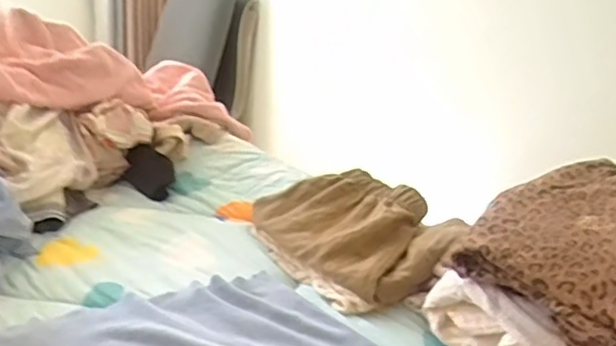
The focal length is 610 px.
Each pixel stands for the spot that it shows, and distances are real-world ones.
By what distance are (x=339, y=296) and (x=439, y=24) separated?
117.9 centimetres

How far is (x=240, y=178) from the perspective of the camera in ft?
3.606

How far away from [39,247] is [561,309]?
67.4 centimetres

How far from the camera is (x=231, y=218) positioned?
1.007 meters

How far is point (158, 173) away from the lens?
1.069m

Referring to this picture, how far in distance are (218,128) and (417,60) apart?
3.046ft

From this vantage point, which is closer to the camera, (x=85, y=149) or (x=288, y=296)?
(x=288, y=296)

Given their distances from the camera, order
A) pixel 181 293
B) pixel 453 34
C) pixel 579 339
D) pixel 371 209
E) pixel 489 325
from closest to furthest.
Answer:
pixel 579 339
pixel 489 325
pixel 181 293
pixel 371 209
pixel 453 34

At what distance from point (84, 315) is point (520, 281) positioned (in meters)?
0.481

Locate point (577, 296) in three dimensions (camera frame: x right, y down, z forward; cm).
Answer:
(24.9, 11.5, 57.4)

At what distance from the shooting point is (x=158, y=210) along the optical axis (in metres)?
0.992

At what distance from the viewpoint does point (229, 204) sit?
1018 mm

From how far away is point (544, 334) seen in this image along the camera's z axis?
24.66 inches

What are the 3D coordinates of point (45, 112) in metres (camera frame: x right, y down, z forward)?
(-0.453, -0.104, 1.025)

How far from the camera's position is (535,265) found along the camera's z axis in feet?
1.987

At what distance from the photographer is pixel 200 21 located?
2372 mm

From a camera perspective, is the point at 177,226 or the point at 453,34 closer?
the point at 177,226

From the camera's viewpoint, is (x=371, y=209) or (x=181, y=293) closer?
(x=181, y=293)

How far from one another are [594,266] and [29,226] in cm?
70.0

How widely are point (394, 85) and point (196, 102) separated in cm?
97.8

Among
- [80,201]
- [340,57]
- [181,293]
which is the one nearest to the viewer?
[181,293]

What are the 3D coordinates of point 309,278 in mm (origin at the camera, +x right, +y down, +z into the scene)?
(2, 146, 832)

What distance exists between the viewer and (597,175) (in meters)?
0.742
